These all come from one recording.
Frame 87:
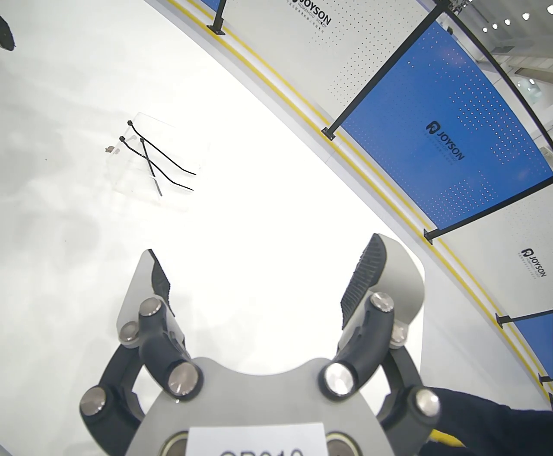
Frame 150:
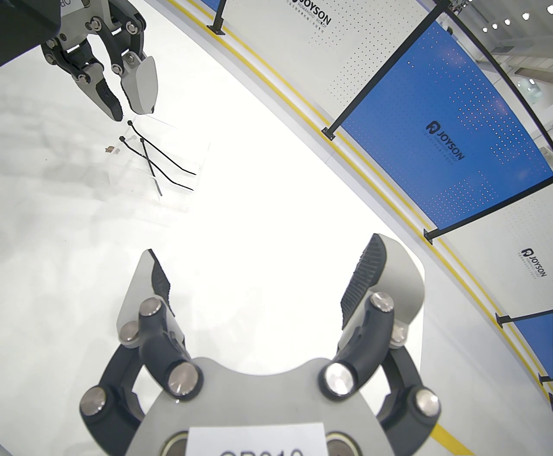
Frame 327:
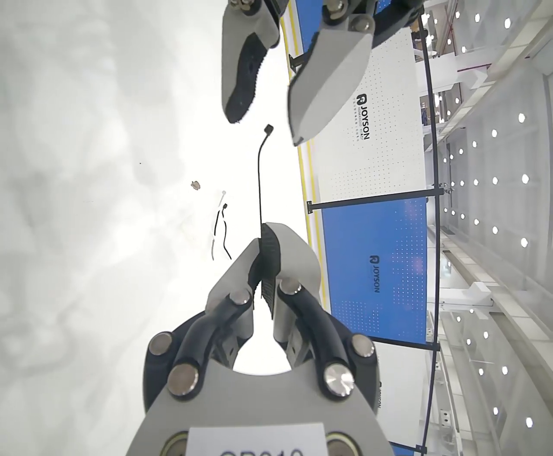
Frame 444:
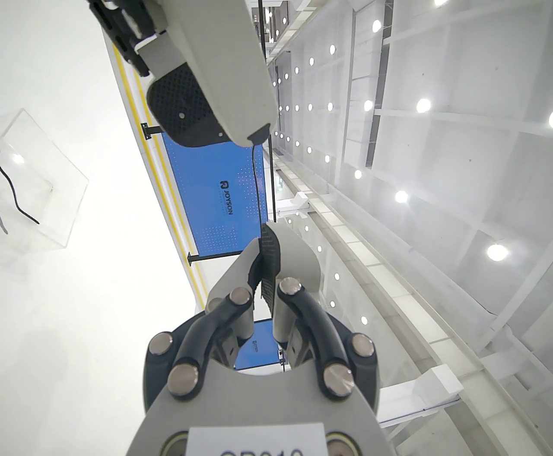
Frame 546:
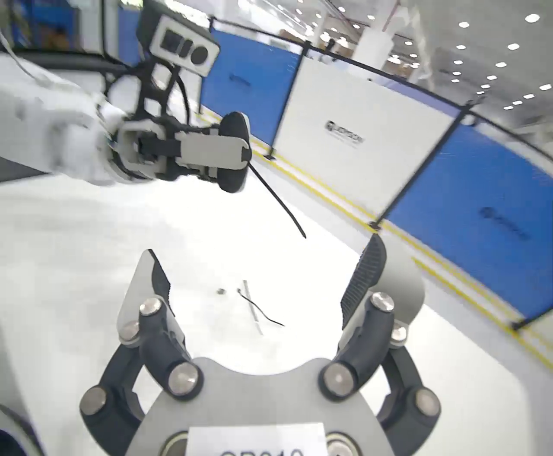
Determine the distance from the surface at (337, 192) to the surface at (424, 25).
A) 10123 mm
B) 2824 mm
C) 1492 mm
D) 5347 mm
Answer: D
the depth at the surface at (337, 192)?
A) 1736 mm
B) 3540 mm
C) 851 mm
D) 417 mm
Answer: A
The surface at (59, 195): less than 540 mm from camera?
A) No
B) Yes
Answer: B
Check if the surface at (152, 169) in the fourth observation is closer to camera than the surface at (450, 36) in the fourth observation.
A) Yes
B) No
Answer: A
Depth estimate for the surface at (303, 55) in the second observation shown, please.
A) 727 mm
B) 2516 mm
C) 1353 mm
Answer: C
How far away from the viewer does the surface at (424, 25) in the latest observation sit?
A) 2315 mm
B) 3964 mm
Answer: B
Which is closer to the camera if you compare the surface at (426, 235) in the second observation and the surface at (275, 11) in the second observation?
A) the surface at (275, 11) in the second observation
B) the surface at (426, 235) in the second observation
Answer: A
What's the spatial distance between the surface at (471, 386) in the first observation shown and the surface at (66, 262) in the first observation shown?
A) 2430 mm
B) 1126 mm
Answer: A
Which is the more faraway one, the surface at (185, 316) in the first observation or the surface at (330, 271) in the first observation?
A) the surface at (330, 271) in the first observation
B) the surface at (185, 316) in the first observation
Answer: A
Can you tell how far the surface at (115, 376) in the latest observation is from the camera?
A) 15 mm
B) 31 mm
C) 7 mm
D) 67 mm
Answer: D
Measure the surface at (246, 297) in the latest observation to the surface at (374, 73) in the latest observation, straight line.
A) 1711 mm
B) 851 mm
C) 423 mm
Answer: A
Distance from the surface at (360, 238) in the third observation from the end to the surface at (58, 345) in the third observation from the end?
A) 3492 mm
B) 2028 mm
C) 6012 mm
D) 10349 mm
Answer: B
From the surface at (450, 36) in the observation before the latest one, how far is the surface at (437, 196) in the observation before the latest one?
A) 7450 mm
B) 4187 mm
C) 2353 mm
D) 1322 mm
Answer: C
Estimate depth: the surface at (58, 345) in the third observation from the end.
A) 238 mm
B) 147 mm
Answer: B
